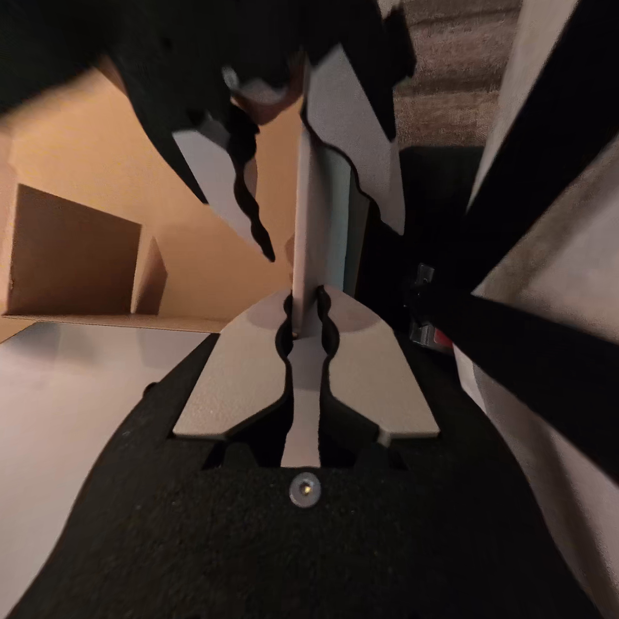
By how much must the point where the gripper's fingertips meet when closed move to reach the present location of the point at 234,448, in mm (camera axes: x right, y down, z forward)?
(-15, 41, -84)

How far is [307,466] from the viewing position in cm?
21.2

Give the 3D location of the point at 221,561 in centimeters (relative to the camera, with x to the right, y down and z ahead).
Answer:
(-1.4, 4.0, 4.1)

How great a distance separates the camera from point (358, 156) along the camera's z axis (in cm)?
11.9

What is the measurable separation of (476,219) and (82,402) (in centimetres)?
37.7

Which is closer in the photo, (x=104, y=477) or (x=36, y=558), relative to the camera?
(x=104, y=477)

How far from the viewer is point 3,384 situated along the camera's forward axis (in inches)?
12.19

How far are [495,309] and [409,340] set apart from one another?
0.118 feet

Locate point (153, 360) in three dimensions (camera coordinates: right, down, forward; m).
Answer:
(-0.160, 0.052, 0.266)

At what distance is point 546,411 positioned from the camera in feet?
0.210

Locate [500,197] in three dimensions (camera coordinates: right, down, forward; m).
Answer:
(0.064, -0.038, 0.087)

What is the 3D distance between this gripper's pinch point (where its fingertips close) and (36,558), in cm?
38.1

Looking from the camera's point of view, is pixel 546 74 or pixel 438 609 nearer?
pixel 438 609

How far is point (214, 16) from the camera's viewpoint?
3.32 inches

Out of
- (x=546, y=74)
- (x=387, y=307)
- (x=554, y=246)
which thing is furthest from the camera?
(x=387, y=307)

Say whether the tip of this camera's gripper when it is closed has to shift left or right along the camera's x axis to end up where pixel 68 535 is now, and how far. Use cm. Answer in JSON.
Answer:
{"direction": "left", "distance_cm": 4.2}

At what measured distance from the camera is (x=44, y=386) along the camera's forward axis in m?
0.293

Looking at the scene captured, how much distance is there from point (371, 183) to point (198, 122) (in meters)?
0.086

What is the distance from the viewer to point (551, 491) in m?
0.081

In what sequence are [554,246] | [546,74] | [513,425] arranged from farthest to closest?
[513,425]
[554,246]
[546,74]

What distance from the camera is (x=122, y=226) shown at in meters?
0.257

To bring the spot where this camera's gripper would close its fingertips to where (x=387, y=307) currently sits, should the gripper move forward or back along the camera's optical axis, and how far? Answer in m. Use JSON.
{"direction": "forward", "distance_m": 0.100}

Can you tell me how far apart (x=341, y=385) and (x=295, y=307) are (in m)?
0.053

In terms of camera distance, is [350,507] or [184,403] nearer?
[350,507]

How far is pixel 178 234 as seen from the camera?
0.901 feet

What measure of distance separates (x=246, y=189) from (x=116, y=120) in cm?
26.3

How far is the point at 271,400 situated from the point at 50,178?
0.399 metres
